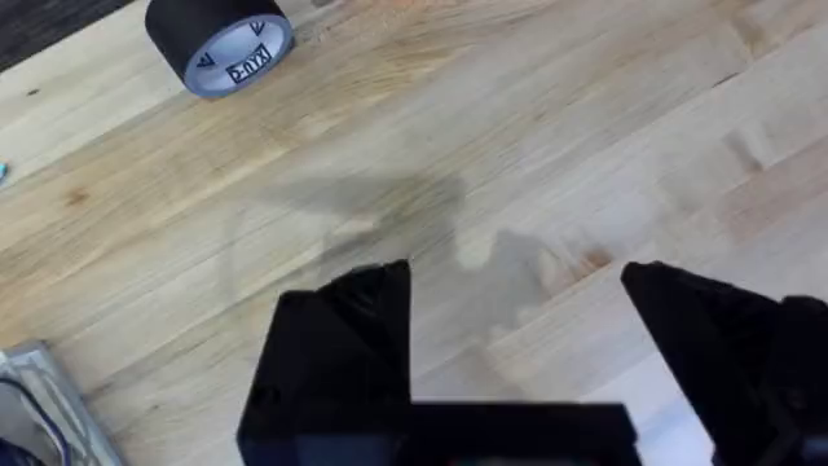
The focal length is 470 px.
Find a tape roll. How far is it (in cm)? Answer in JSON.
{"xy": [251, 39], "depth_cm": 39.9}
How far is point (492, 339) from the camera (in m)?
0.419
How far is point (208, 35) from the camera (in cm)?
31.6
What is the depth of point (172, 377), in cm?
40.4
